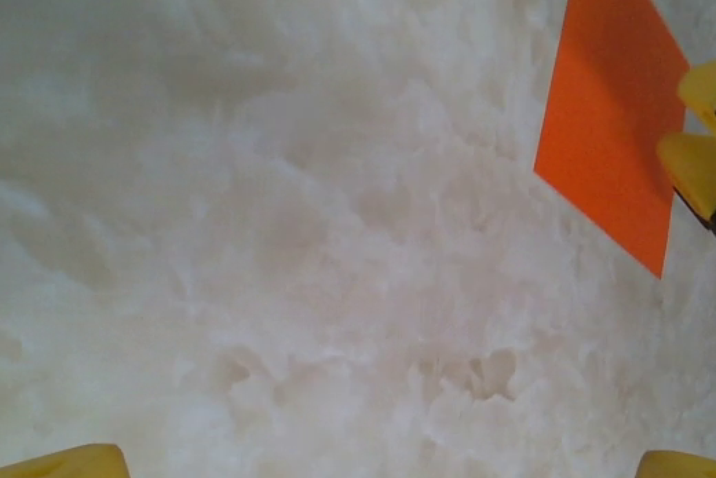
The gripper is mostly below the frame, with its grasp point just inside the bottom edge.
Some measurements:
Does reaching the orange paper at x=613, y=104 mean moving the hand left or right?

Right.

Does the robot need to move its hand up or down, as its camera sees things, to point at the orange paper at x=613, y=104?

Up.

If the hand keeps moving straight where it points, how far until the fingertips are level with the orange paper at x=613, y=104?

Approximately 0.318 meters.

